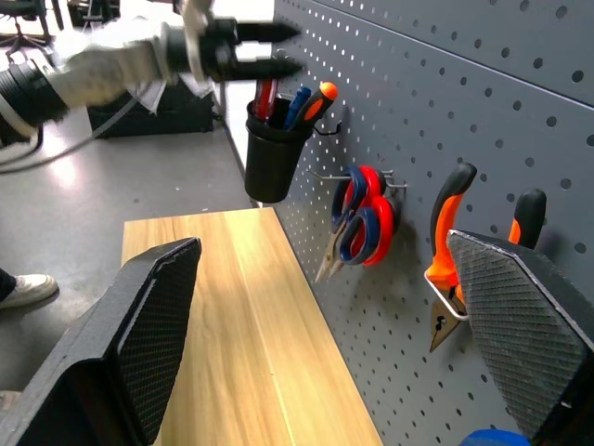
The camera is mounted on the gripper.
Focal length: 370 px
> By what amount is the red-handled screwdriver located at [266, 98] deeper than point [126, 332], in inches? Round it. Answer in JSON.
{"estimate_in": 13}
> How far is point [376, 340] from where the picture was taken, in inches? Round it. Answer in JSON.
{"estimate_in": 16}
> the depth at point [331, 160], in inches? Round it. Answer in JSON.
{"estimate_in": 18}
> Okay, point [136, 334] versus point [294, 292]: which one's closer to the camera? Answer in JSON.
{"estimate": "point [136, 334]"}
